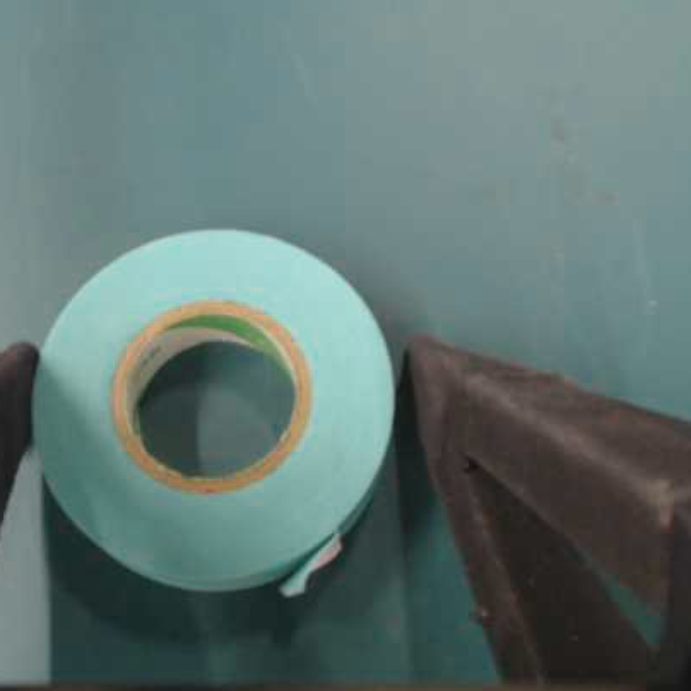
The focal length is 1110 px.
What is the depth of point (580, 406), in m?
0.118
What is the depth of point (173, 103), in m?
0.195
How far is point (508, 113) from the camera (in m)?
0.187
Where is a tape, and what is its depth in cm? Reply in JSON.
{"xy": [81, 419], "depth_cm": 16.4}
